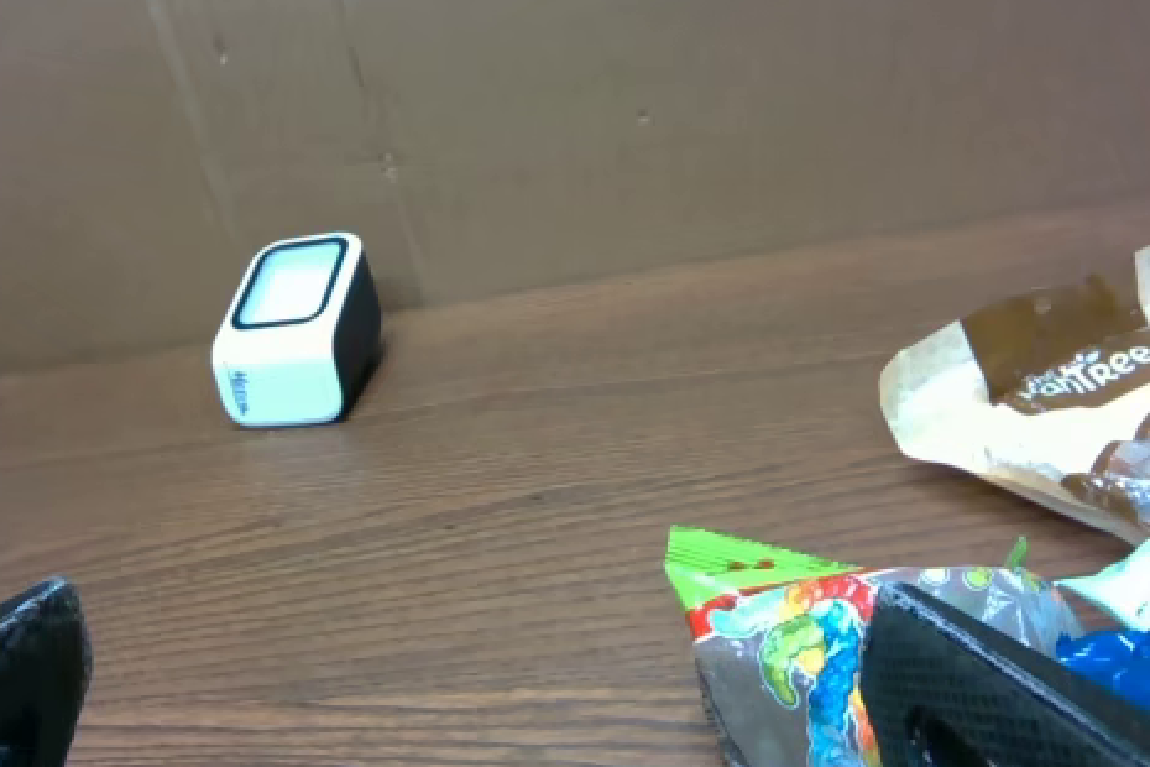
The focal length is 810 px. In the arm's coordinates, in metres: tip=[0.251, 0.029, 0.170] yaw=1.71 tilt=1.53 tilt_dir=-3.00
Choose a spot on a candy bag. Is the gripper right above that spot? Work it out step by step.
Candy bag: at (1084, 394)
Spot straight below the gripper: below the picture
Gap right in the picture ≈ 0.219 m
Gap up in the picture ≈ 0.205 m
Picture right, in the arm's axes = (cos(yaw), sin(yaw)) = (cos(1.71), sin(1.71)) = (-0.139, 0.990)
Picture up, in the arm's axes = (-sin(yaw), cos(yaw)) = (-0.990, -0.139)
Move = gap right × picture right + gap up × picture up = 0.219 × (-0.139, 0.990) + 0.205 × (-0.990, -0.139) = (-0.233, 0.188) m
Target = tip + move = (0.251, 0.029) + (-0.233, 0.188) = (0.018, 0.217) m
Distance to move = √((-0.233)² + 0.188²) = 0.299 m
Lined up (within 0.02 m)? 0.299 ≥ 0.02, so no
